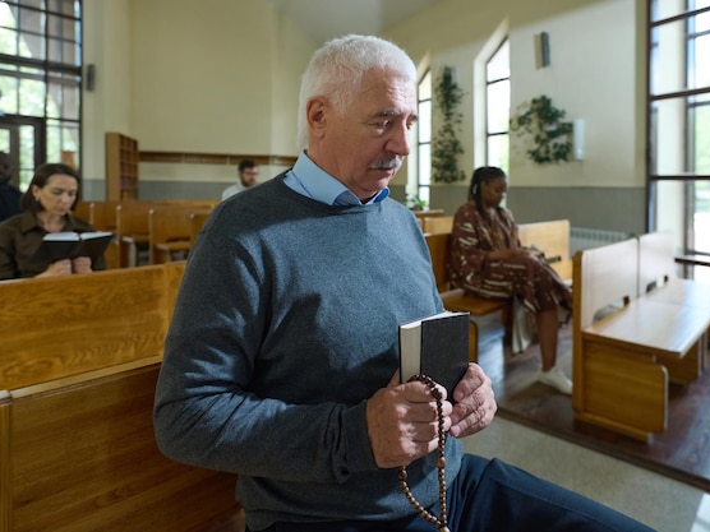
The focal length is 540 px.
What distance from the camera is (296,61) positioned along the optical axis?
10.2m

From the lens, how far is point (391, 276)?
3.34 ft

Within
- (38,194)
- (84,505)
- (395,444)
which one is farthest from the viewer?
(38,194)

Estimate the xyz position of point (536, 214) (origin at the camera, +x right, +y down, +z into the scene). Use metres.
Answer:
(2.14, -0.60, 6.34)

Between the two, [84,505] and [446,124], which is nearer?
[84,505]

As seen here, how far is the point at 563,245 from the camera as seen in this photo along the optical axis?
4.44 meters

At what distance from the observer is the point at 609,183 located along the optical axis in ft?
18.1

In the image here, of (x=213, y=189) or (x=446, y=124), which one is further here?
(x=213, y=189)

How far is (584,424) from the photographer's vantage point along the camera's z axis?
239 cm

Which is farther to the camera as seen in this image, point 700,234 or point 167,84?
point 167,84

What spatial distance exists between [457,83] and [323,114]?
23.3 feet

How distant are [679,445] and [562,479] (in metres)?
0.61

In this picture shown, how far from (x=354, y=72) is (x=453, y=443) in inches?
28.7

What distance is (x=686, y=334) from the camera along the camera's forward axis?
2320 millimetres

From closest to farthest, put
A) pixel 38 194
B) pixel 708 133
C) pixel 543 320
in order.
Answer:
pixel 38 194 < pixel 543 320 < pixel 708 133

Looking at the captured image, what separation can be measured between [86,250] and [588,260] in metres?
2.21

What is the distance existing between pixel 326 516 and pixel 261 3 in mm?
10326

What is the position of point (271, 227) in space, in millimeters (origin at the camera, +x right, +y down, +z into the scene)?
(-143, -66, 926)

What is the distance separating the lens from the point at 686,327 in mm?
2456

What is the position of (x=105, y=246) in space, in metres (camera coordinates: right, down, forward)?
(-1.09, -0.08, 2.36)

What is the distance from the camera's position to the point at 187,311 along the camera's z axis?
83cm

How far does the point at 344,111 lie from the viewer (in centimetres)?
100

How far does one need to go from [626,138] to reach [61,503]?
5.75m
